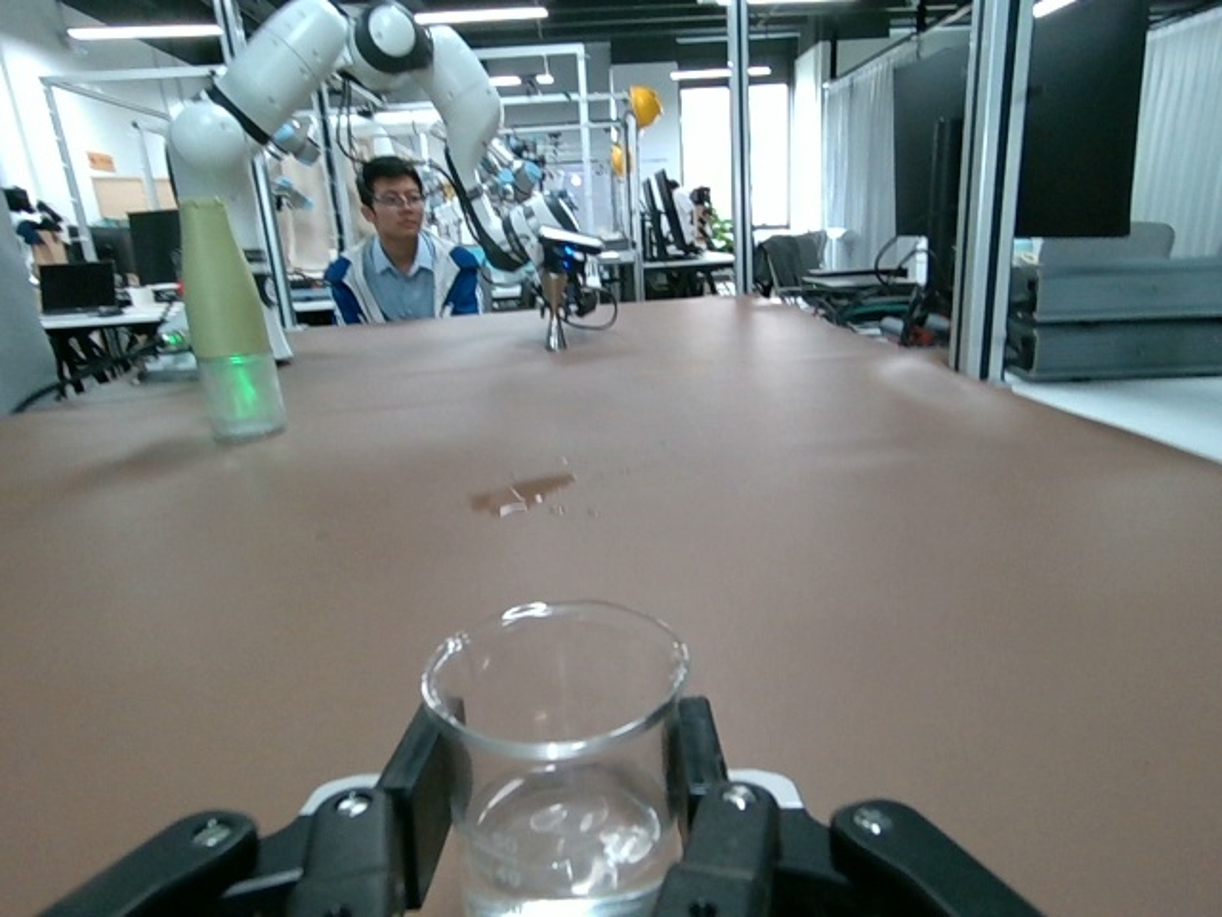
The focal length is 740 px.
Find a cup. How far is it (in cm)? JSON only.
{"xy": [554, 698], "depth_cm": 16.4}
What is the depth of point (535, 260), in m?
1.183
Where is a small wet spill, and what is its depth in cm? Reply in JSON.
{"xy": [524, 495], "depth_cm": 53.5}
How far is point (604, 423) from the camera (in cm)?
72.7
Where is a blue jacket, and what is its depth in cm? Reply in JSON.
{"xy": [455, 268], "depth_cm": 230.3}
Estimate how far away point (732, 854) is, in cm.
9.8
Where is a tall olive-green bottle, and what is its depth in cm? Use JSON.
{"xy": [231, 344], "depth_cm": 71.9}
